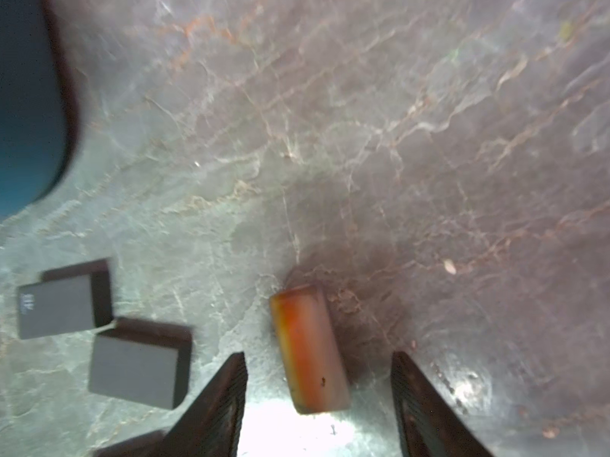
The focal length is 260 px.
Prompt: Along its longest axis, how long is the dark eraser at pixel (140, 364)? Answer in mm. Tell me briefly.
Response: Judging from the image, the dark eraser at pixel (140, 364) is about 46 mm long.

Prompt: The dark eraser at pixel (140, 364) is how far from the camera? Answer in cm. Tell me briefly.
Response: From the lens, the dark eraser at pixel (140, 364) is about 11.4 cm away.

